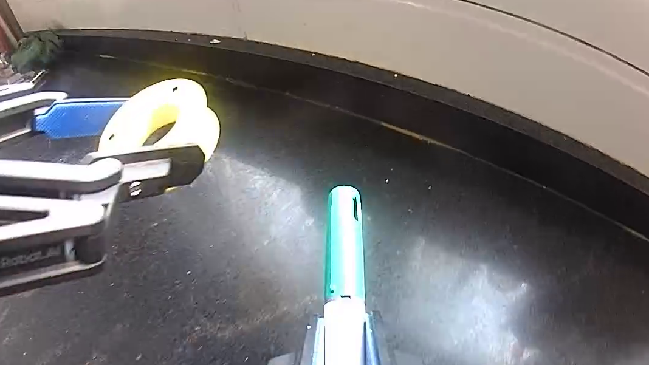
Would the spool at (x=164, y=117) be on the left or right hand side of a person looking over the camera's shoulder? Return JSON.
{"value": "left"}
If the image is cropped to the columns between its left edge and the green cap at (x=344, y=238)'s center, is the spool at (x=164, y=117)'s center inside the crop? Return JSON.
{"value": "yes"}
